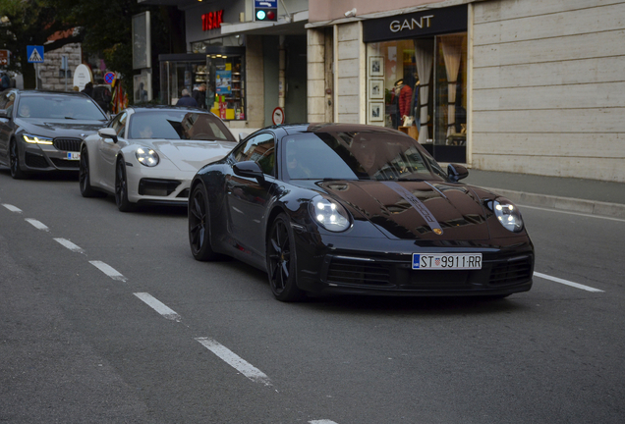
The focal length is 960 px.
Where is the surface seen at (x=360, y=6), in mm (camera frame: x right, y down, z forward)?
(1253, -5415, 25203)

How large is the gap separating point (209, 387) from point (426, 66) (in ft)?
63.1

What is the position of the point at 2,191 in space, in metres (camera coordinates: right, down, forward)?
(-4.90, -0.32, 15.16)

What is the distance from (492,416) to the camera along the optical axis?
172 inches

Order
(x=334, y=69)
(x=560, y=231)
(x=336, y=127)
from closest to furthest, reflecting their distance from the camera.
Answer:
(x=336, y=127), (x=560, y=231), (x=334, y=69)

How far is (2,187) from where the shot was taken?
15852 mm

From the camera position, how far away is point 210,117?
1368cm

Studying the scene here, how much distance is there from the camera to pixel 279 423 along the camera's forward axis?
4.24 m

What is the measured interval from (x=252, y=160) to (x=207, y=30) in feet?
99.2

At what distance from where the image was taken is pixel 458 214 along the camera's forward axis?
21.8 ft

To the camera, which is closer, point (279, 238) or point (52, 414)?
point (52, 414)

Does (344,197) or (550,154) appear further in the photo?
(550,154)

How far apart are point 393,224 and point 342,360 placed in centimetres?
137

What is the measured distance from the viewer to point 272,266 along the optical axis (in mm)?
7078

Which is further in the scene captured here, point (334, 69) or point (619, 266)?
point (334, 69)

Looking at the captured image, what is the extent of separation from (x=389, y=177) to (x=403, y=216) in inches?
35.8

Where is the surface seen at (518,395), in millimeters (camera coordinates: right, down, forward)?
(1013, 902, 4715)

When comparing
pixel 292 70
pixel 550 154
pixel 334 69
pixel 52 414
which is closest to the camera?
pixel 52 414

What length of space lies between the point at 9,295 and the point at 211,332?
1943 millimetres

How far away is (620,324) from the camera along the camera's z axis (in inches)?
251

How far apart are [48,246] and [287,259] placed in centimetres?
362

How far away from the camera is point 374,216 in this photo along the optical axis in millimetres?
6480

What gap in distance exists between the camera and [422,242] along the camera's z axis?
6.29 m
